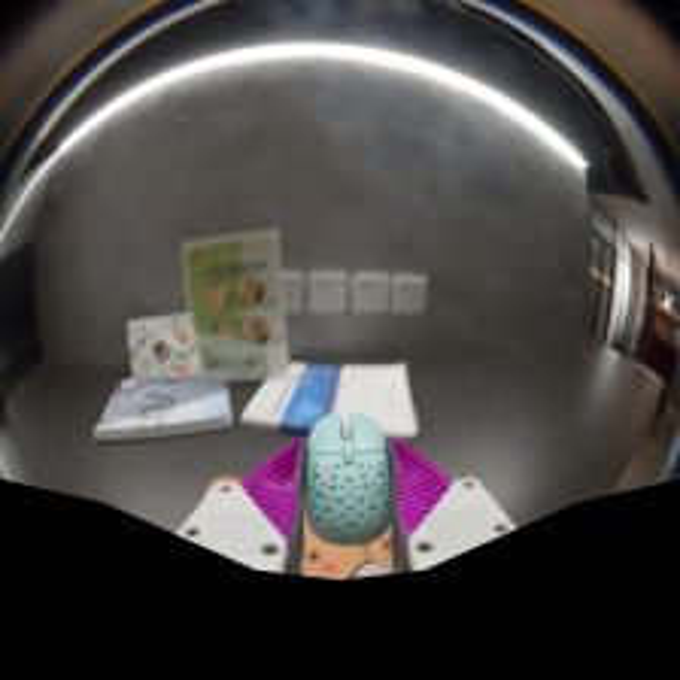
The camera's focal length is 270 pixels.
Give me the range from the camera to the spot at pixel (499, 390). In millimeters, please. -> approx. 571 millimeters
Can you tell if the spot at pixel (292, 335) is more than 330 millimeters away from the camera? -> yep
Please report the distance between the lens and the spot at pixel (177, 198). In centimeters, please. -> approx. 47.8 centimeters
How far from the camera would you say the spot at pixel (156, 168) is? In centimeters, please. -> approx. 43.0 centimeters
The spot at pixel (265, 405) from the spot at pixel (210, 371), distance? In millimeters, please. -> approx. 194 millimeters
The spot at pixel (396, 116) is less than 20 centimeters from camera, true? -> nope
